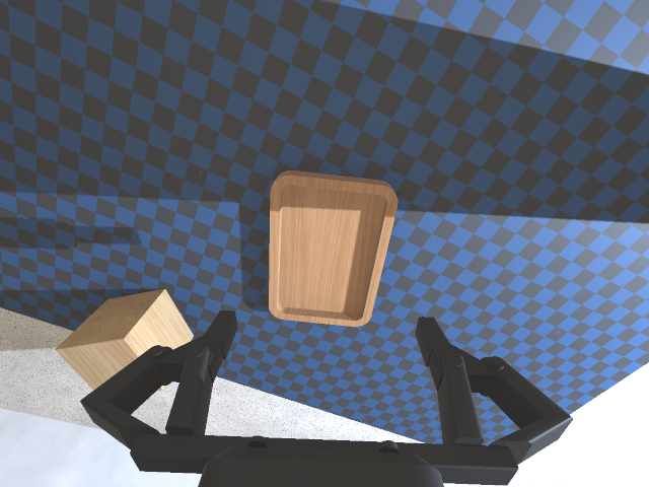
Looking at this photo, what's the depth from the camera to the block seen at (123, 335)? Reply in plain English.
The block seen at (123, 335) sits about 7.2 inches away.

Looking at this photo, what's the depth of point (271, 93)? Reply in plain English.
Point (271, 93) sits about 6.2 inches away.

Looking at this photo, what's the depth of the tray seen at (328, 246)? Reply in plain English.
The tray seen at (328, 246) sits about 7.8 inches away.

